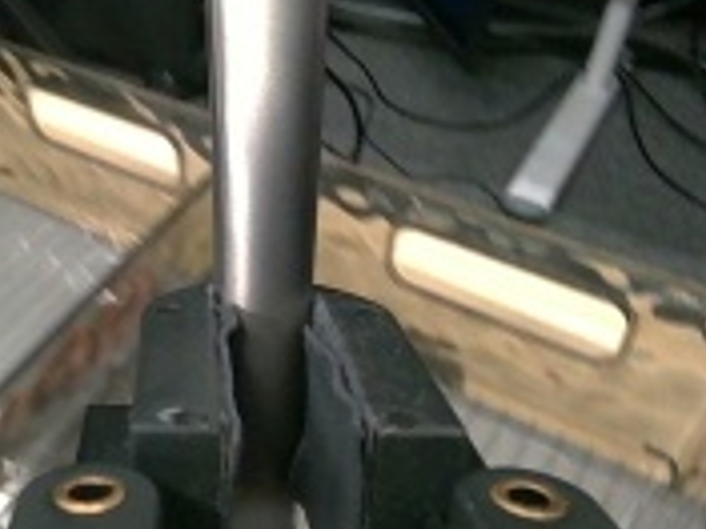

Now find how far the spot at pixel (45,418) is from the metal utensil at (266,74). 19 centimetres.
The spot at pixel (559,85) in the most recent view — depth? 167 centimetres.
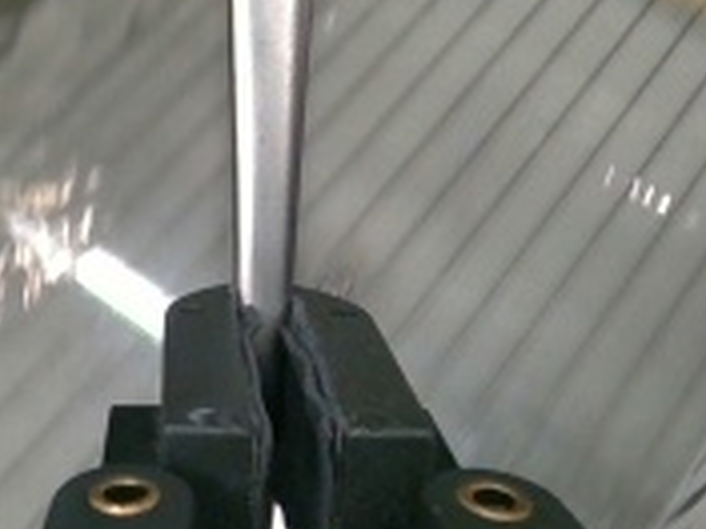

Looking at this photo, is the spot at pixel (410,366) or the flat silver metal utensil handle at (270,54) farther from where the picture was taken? The spot at pixel (410,366).
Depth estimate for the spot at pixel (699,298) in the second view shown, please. 20 centimetres.
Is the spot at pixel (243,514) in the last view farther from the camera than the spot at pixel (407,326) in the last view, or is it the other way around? The spot at pixel (407,326) in the last view.
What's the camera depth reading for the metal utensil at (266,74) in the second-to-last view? 9 centimetres.
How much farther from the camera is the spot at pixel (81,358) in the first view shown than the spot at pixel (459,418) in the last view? 8 centimetres.
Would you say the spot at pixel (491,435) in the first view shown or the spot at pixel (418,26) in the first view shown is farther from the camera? The spot at pixel (418,26) in the first view shown.
